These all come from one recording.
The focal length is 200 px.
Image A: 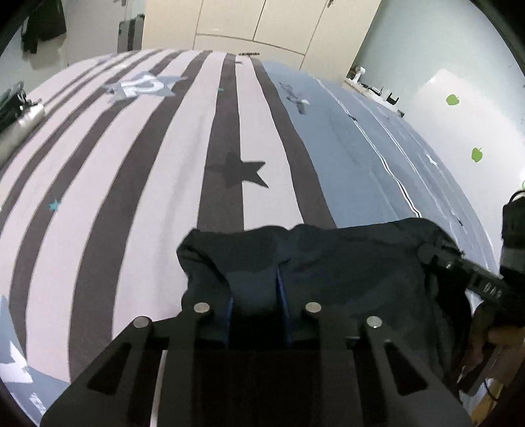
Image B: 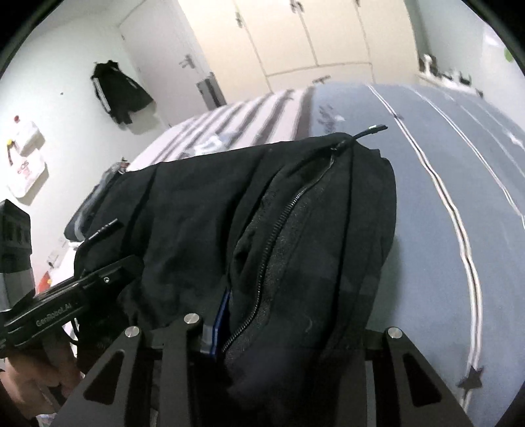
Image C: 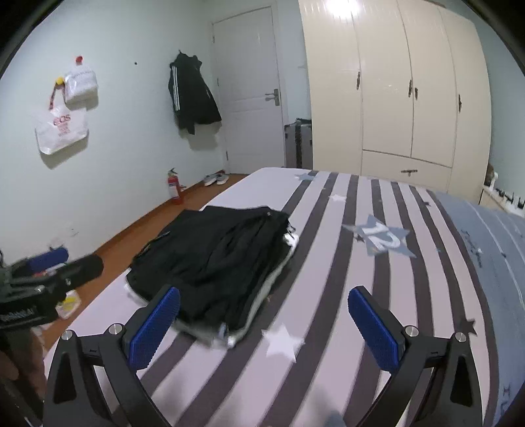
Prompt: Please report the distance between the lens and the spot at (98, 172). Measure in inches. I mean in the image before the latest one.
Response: 60.6 in

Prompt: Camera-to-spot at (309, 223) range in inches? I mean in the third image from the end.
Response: 7.9 in

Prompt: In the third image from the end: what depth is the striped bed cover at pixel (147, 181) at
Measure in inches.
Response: 7.2 in

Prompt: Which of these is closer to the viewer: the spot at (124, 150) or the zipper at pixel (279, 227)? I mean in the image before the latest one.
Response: the zipper at pixel (279, 227)

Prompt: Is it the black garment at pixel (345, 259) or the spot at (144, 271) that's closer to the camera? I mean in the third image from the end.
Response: the spot at (144, 271)

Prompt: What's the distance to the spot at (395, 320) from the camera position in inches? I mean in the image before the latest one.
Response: 5.7 in

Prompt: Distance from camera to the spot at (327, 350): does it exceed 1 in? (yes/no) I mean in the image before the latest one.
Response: yes

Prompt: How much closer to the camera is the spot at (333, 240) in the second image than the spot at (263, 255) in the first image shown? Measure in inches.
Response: 2.0 in

